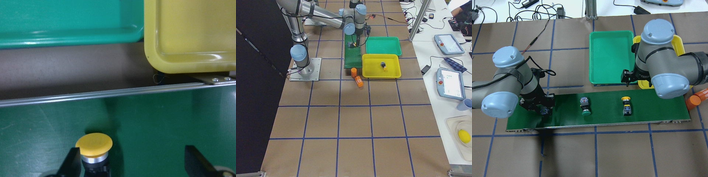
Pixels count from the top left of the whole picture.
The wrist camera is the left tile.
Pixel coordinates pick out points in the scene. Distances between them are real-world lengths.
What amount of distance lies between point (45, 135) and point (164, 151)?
14.1 centimetres

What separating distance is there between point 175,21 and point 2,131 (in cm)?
25.8

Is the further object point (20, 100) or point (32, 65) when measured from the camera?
point (32, 65)

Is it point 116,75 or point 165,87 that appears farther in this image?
point 116,75

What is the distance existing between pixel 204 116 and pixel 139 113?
3.02 inches

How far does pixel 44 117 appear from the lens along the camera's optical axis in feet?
0.632

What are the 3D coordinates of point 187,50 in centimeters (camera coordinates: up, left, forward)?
(5.6, -9.9, 24.9)

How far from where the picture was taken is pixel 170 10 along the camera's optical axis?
236mm

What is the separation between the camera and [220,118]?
0.663 feet

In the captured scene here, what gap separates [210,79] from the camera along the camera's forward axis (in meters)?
0.209

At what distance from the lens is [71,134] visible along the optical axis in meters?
0.198

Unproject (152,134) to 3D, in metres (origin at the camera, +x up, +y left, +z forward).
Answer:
(-0.054, -0.040, 0.203)

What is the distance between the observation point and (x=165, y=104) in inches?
7.68

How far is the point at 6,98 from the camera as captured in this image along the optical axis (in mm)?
254

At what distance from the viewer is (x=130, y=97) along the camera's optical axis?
0.632ft

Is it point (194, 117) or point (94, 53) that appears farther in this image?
point (94, 53)

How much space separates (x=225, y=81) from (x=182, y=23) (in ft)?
0.333
